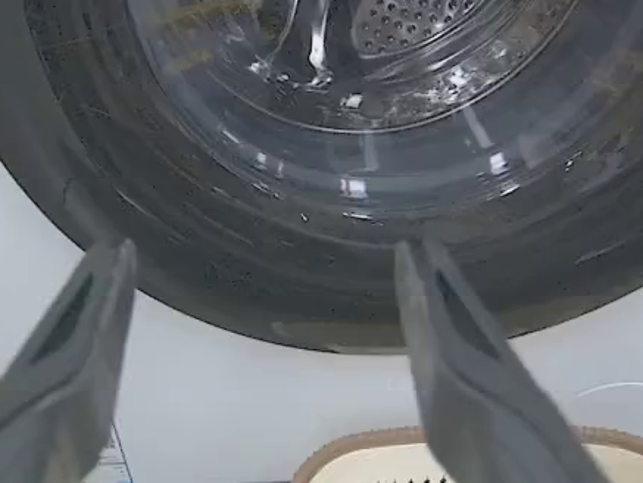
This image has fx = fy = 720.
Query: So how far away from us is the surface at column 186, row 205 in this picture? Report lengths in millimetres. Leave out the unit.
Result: 445
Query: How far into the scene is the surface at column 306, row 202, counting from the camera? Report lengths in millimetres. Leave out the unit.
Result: 479
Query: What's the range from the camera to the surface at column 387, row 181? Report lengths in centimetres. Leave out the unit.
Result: 49.2
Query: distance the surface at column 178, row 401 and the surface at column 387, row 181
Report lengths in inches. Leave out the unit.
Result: 9.8
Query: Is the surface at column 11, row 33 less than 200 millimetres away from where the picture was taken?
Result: Nope
